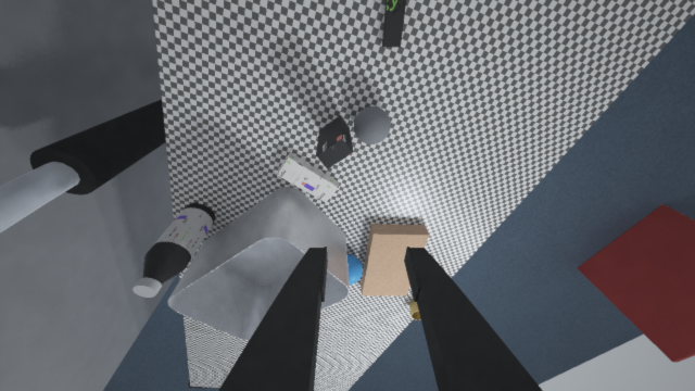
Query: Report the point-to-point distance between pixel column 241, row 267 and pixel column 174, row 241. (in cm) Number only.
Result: 22.2
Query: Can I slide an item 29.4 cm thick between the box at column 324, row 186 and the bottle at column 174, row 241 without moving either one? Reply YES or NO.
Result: NO
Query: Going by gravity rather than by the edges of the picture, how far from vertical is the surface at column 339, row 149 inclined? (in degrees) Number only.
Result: 89
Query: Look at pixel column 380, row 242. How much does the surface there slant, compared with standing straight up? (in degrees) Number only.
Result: 90
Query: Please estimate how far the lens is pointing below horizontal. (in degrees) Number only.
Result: 55
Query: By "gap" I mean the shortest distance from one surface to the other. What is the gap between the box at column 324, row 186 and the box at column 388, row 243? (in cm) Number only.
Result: 12.2
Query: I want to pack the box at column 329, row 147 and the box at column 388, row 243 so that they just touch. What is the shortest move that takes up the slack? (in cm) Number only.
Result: 21.0
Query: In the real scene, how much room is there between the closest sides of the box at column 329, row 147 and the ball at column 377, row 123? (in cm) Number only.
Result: 0.7
